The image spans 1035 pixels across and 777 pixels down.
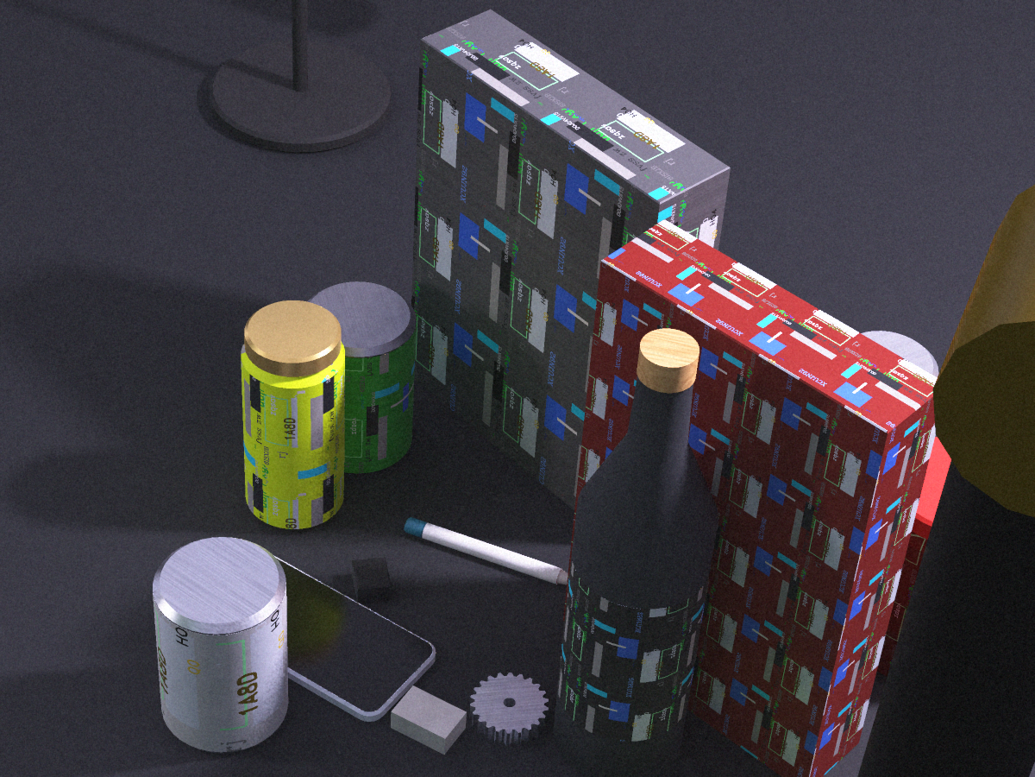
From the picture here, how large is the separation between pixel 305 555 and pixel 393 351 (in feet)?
0.462

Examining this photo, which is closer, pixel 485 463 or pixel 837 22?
pixel 485 463

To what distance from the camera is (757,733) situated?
129.1 centimetres

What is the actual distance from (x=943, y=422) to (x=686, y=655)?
0.655 metres

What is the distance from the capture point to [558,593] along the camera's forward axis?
1.394m

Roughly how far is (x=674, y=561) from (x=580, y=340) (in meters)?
0.236

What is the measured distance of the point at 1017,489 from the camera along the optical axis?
59.3 centimetres

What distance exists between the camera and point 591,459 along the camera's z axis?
4.191 ft

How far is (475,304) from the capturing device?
1.436 m

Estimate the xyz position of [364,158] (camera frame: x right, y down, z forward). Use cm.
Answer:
(-11.9, -17.9, 172.7)

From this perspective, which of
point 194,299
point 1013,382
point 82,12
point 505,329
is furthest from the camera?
point 82,12

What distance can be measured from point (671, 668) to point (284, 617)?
21.9 centimetres

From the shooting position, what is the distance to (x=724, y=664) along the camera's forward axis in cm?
128.2

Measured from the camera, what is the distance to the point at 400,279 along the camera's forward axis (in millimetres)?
1619

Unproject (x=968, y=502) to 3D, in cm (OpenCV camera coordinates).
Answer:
(12.7, 3.2, 62.6)

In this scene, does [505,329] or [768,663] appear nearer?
[768,663]

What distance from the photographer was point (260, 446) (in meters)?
1.376
